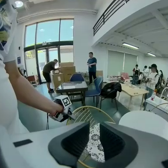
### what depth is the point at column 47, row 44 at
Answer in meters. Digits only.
3.9

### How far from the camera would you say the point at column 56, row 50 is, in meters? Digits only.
4.1

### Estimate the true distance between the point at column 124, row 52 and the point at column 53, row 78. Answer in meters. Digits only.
5.4

